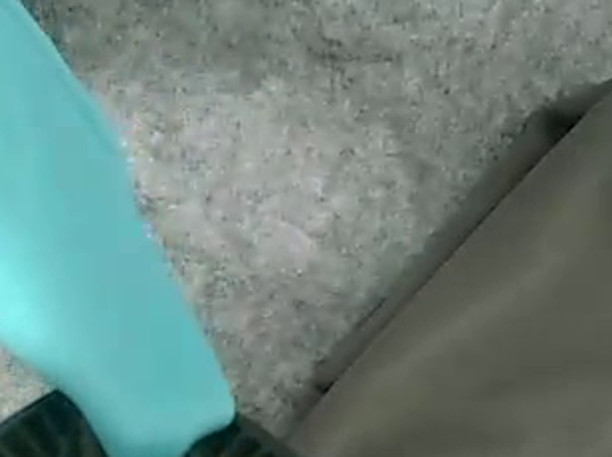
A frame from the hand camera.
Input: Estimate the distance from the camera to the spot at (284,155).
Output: 256 millimetres.
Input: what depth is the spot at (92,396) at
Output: 119 millimetres.
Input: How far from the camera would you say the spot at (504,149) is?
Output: 271 millimetres.
